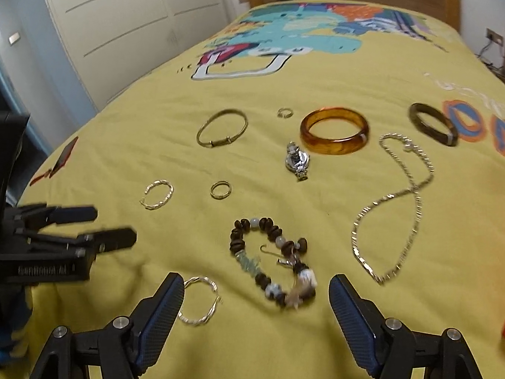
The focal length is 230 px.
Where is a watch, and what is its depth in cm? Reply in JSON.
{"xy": [296, 161], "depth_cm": 21.3}
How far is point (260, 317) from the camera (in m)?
0.140
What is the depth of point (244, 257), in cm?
16.7
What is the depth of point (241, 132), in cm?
26.3
